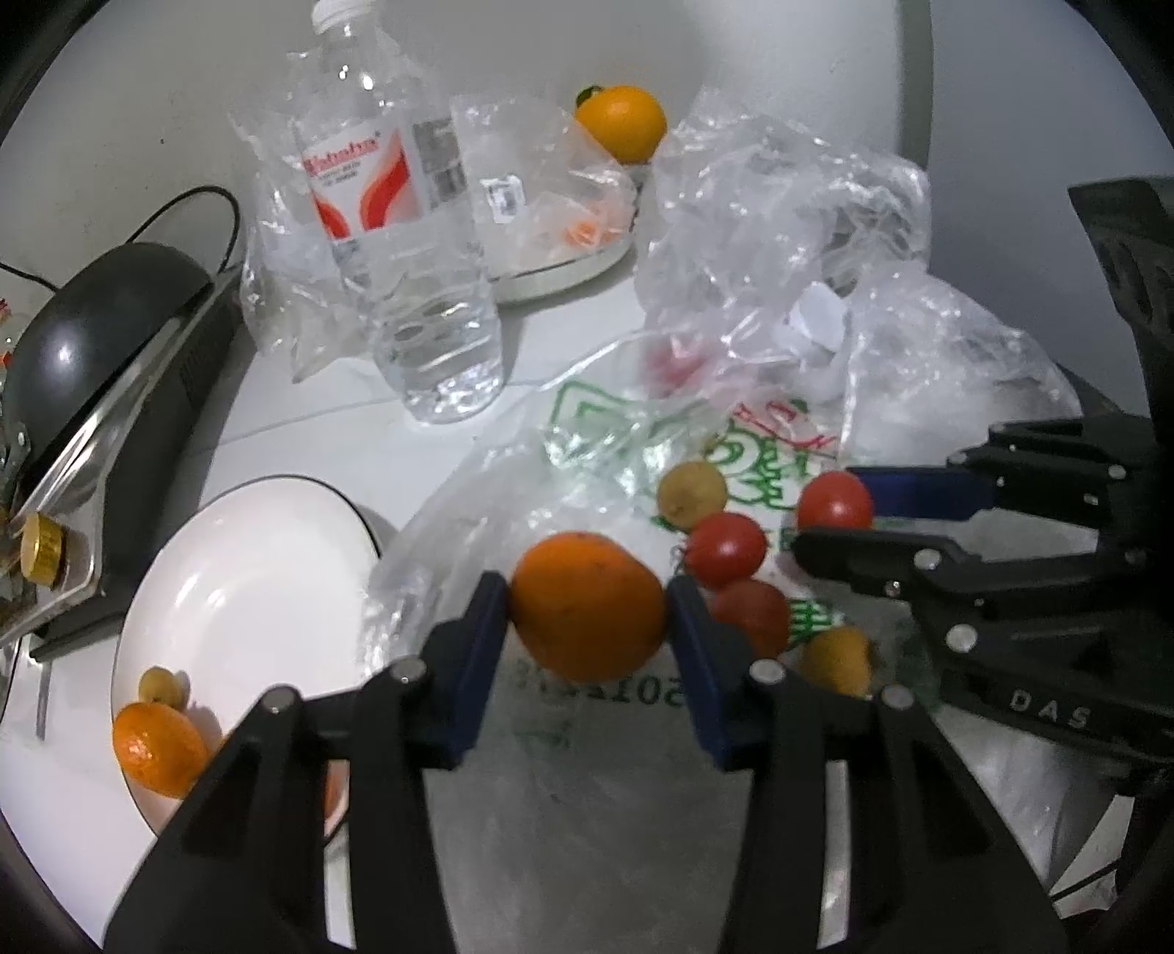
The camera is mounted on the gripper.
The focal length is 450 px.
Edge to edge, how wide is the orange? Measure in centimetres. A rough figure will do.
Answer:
4
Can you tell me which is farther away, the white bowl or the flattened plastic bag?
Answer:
white bowl
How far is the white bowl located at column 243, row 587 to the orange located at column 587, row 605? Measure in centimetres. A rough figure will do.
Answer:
18
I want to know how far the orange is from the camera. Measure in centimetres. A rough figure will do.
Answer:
10
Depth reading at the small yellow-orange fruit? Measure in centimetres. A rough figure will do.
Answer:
11
